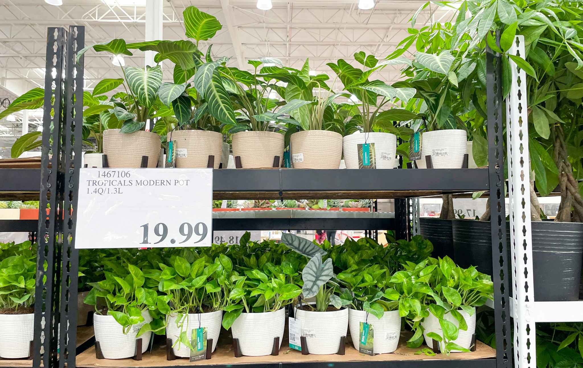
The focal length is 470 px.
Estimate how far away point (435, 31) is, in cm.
132.2
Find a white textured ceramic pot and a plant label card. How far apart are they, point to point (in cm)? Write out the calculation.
White textured ceramic pot: pixel (117, 337), depth ~ 101.2 cm
Plant label card: pixel (144, 208), depth ~ 101.2 cm
Offset in the image plane ~ 28.3 cm
Depth offset = 101.2 - 101.2 = 0.0 cm
Straight-line distance = sqrt(offset in the image plane**2 + depth offset**2) = sqrt(28.3**2 + 0.0**2) = 28.3 cm
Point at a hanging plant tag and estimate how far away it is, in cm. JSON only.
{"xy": [367, 339], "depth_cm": 104.5}
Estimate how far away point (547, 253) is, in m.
1.046
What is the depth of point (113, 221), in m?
1.003
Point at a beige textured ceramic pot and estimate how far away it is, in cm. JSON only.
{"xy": [130, 148], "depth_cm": 107.1}
